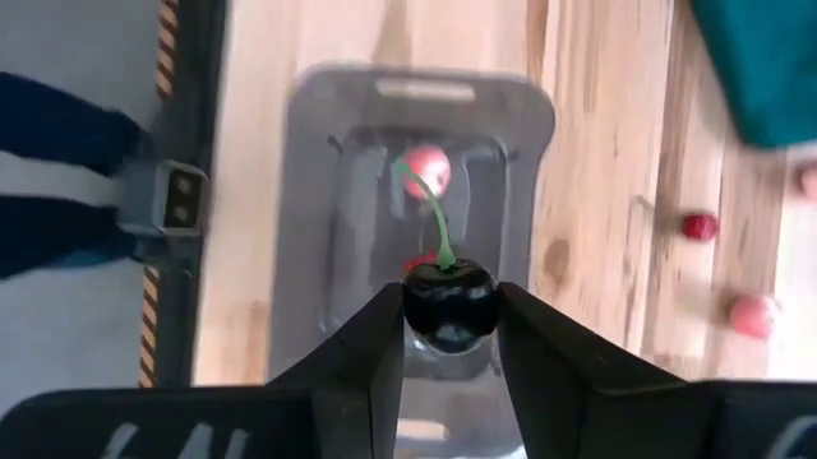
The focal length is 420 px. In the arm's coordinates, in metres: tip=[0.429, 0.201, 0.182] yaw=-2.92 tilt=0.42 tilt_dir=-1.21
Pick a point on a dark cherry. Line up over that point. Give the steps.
Dark cherry: pixel (449, 295)
Going straight down, the gripper lands at: (456, 300)
Error right in the image ≈ -0.002 m
Error up in the image ≈ 0.002 m
Image right, in the arm's axes = (cos(yaw), sin(yaw)) = (cos(-2.92), sin(-2.92)) = (-0.976, -0.220)
Image up, in the arm's axes = (-sin(yaw), cos(yaw)) = (0.220, -0.976)
Move = error right * image right + error up * image up = -0.002 * (-0.976, -0.220) + 0.002 * (0.220, -0.976) = (0.002, -0.002) m
Goal = tip + move = (0.429, 0.201) + (0.002, -0.002) = (0.431, 0.199) m
Distance to move = sqrt(0.002^2 + (-0.002)^2) = 0.003 m
Lined up already (within 0.02 m)? 0.003 < 0.02, so yes
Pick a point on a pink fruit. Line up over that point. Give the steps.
Pink fruit: pixel (756, 310)
Going straight down, the gripper lands at: (456, 300)
Error right in the image ≈ 0.204 m
Error up in the image ≈ -0.026 m
Image right, in the arm's axes = (cos(yaw), sin(yaw)) = (cos(-2.92), sin(-2.92)) = (-0.976, -0.220)
Image up, in the arm's axes = (-sin(yaw), cos(yaw)) = (0.220, -0.976)
Move = error right * image right + error up * image up = 0.204 * (-0.976, -0.220) + (-0.026) * (0.220, -0.976) = (-0.205, -0.020) m
Goal = tip + move = (0.429, 0.201) + (-0.205, -0.020) = (0.224, 0.181) m
Distance to move = sqrt((-0.205)^2 + (-0.020)^2) = 0.206 m
Lined up already (within 0.02 m)? 0.206 >= 0.02, so no
